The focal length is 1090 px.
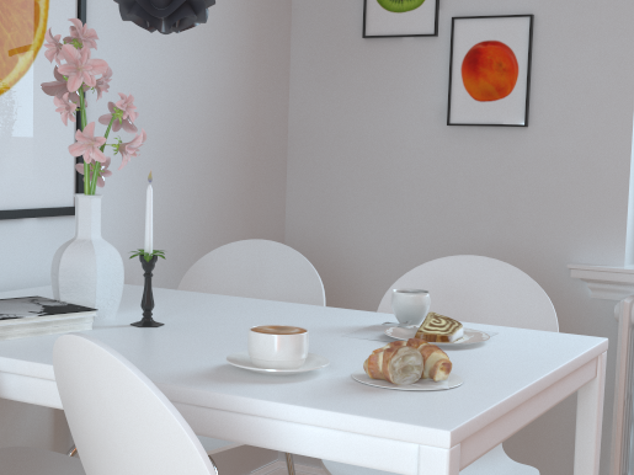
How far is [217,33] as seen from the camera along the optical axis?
3176mm

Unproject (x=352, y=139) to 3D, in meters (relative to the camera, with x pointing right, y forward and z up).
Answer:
(0.11, 3.48, 0.31)

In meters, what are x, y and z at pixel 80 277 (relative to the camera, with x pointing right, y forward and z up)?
(-0.45, 2.06, -0.08)

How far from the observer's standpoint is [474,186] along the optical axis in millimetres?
3301

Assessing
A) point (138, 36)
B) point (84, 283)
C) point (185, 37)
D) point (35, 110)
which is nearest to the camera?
point (84, 283)

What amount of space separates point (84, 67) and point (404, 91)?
150cm

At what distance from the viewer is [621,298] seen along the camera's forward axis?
10.2 feet

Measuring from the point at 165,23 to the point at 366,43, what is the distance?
1706 millimetres

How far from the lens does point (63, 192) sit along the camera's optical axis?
2611 mm

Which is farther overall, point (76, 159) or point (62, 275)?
point (76, 159)

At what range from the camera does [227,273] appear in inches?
113

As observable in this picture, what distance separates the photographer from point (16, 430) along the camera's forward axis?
8.32 feet

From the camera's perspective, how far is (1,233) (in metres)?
2.45

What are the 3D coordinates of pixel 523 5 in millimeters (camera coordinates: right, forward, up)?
(597, 3200, 672)

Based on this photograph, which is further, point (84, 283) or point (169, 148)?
point (169, 148)

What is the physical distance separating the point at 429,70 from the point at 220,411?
2.02 meters

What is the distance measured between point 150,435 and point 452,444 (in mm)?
375

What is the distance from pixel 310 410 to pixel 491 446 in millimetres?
274

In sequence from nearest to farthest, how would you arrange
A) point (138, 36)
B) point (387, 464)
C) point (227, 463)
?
point (387, 464)
point (138, 36)
point (227, 463)

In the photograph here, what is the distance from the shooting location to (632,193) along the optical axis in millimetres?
3132

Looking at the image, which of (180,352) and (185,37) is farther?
(185,37)

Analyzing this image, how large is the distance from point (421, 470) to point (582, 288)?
6.23 feet

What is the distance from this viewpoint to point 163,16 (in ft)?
5.75
